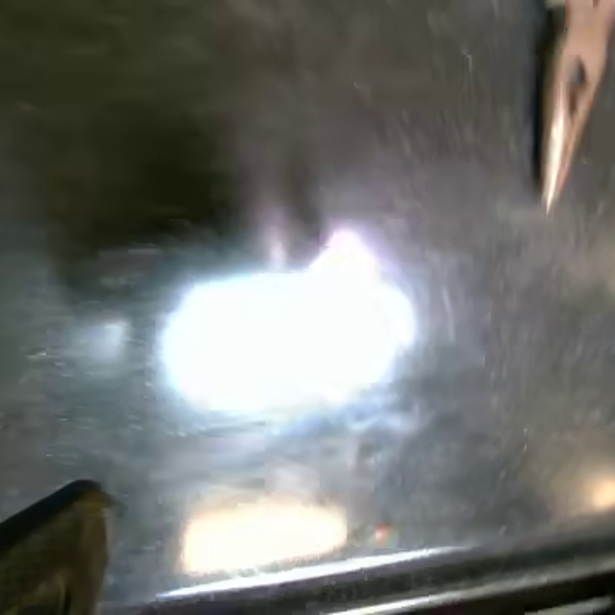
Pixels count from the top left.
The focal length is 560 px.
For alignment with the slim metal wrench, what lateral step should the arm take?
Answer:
Estimate: 63 mm right.
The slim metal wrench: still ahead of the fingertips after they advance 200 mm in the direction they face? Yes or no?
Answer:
No.
